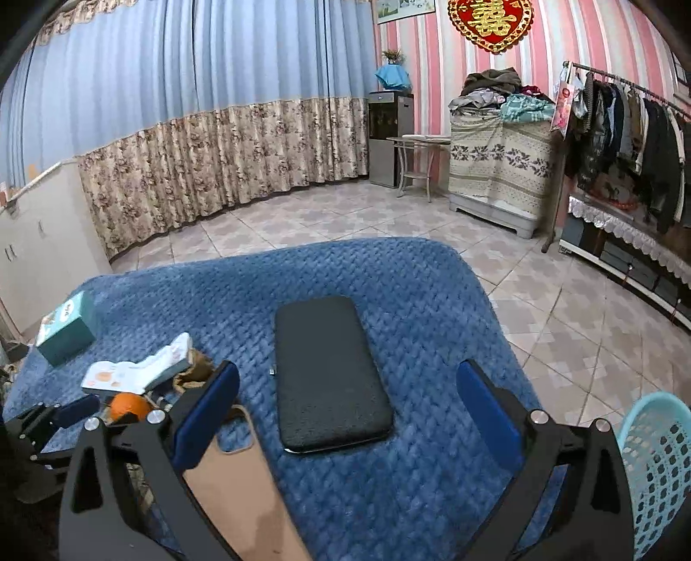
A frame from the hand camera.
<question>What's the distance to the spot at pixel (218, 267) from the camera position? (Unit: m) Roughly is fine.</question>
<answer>0.35 m</answer>
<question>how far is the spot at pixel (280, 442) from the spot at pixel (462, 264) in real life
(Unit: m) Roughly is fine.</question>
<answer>0.31 m</answer>
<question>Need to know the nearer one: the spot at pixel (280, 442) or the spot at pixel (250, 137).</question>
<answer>the spot at pixel (280, 442)</answer>
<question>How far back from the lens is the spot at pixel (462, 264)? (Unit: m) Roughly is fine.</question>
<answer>0.35 m</answer>
